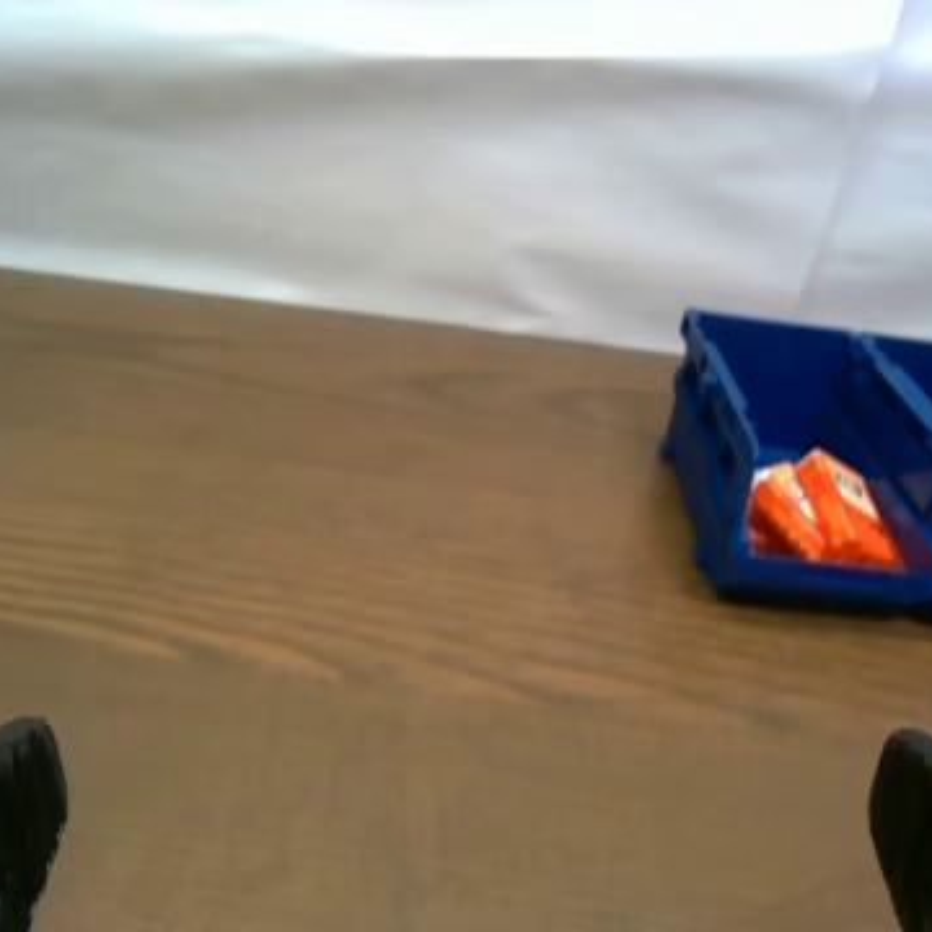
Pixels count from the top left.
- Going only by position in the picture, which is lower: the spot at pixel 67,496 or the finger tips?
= the finger tips
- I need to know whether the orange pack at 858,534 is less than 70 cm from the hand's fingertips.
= yes
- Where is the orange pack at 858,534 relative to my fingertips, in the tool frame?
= right by 16.5 cm, down by 11.9 cm and forward by 26.1 cm
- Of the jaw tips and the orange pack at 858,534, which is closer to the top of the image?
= the orange pack at 858,534
